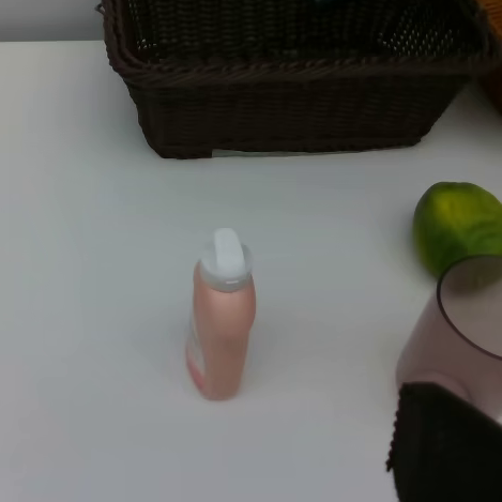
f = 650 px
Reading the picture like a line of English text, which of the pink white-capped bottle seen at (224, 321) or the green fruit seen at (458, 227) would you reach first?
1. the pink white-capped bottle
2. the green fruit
1
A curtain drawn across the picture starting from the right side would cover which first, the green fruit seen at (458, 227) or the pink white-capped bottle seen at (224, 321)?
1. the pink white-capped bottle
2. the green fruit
2
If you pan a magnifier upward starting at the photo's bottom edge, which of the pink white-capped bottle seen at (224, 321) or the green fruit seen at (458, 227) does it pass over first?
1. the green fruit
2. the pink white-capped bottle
2
